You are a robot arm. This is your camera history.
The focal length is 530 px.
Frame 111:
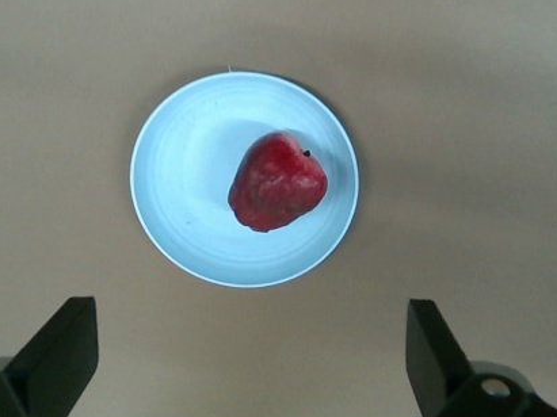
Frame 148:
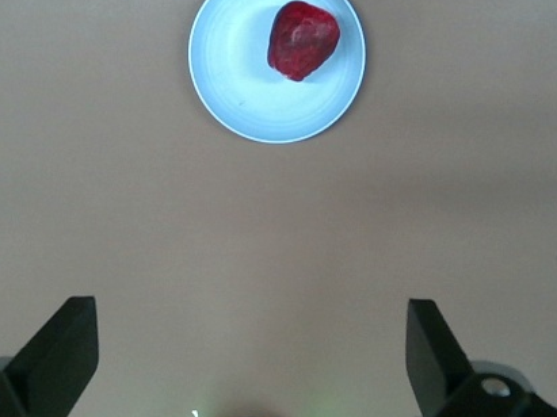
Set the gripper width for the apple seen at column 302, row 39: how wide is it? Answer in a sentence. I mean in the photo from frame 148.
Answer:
To grasp the apple seen at column 302, row 39, the gripper must open about 0.065 metres.
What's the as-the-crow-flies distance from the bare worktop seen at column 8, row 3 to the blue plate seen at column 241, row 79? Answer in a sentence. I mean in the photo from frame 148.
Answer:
From the bare worktop seen at column 8, row 3 to the blue plate seen at column 241, row 79 it is 0.289 metres.
